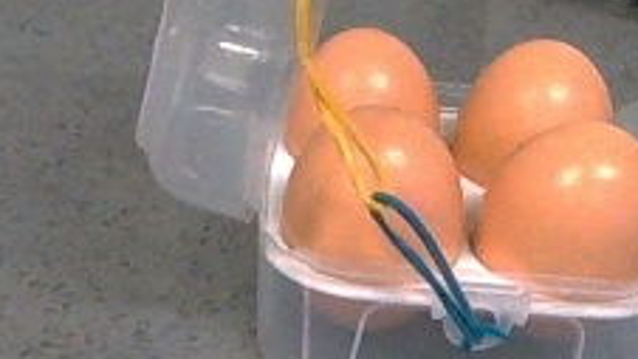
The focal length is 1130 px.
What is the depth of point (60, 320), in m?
0.287
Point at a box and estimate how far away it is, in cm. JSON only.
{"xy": [568, 323], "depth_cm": 25.0}
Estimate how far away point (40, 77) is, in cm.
41.5
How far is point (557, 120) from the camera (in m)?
0.285
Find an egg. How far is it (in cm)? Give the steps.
Position in the image: (574, 204)
Opposite edges: (569, 277), (575, 122)
Span in the image = sqrt((575 - 569)^2 + (277 - 122)^2) = 155 px
Real span ≈ 3.6 cm
Distance from the camera = focal length * real span / span in the image = 1130 * 3.6 / 155 = 26.2 cm
